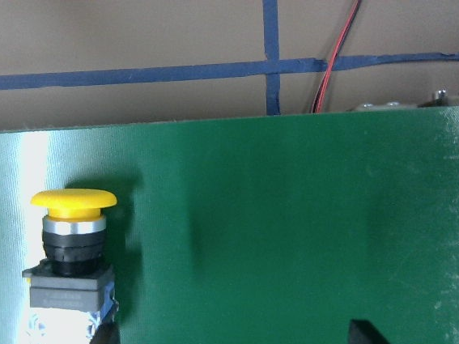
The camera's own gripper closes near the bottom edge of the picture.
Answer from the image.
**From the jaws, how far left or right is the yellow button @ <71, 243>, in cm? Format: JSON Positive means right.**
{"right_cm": -7.5}

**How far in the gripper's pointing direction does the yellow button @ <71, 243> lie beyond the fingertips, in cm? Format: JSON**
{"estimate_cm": 2.2}

